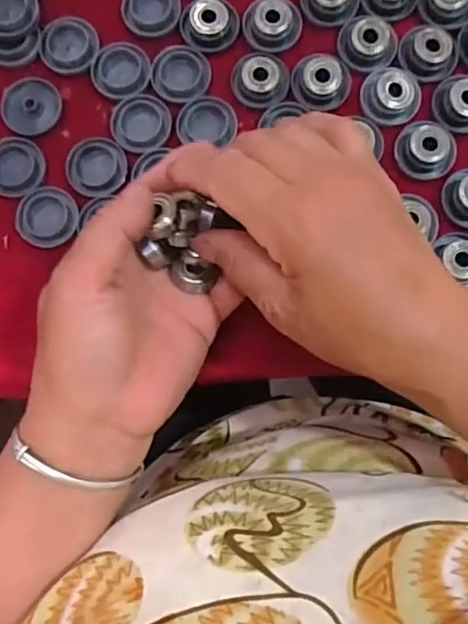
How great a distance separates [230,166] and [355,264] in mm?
63

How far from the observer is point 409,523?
0.787ft

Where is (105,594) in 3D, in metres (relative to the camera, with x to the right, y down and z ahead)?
(-0.052, 0.113, 0.235)

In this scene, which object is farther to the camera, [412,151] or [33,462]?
[412,151]

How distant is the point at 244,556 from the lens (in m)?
0.237

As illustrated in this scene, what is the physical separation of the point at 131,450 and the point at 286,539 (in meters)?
0.078

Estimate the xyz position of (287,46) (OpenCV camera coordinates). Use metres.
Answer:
(0.031, -0.155, 0.336)

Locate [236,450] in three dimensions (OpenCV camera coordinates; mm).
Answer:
(1, 80, 336)

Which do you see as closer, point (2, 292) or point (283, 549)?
point (283, 549)

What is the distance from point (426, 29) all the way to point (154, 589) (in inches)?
12.37

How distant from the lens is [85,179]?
32.0 centimetres

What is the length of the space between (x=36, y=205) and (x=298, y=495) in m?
0.204

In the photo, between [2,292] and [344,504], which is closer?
[344,504]

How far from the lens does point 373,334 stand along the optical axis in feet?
0.723

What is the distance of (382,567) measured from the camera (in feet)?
0.738

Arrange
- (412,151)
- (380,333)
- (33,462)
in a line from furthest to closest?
(412,151), (33,462), (380,333)

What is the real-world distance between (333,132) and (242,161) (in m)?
0.051

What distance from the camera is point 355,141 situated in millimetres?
254

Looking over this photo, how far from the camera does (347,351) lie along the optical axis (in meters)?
0.228

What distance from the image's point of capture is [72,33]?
334 mm

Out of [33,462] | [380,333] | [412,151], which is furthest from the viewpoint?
[412,151]

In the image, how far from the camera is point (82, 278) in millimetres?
232

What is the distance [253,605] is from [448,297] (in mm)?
140
